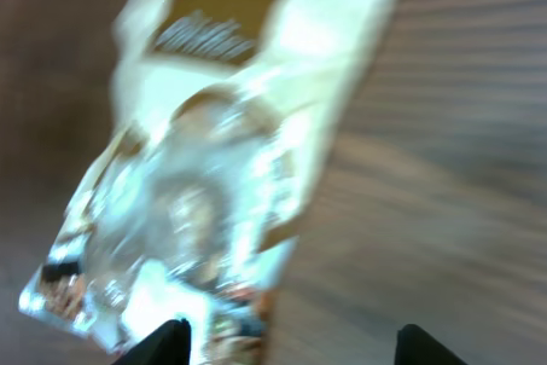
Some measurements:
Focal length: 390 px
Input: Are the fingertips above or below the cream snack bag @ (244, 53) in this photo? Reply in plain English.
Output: The fingertips appear below the cream snack bag @ (244, 53) in the photo.
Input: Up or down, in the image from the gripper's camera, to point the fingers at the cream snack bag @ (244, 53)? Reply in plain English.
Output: Up, in its own frame.
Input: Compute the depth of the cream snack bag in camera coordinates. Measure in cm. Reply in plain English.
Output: 17.4 centimeters.
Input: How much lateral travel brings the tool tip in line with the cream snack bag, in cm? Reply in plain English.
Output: 2.4 centimeters to the left, approximately.
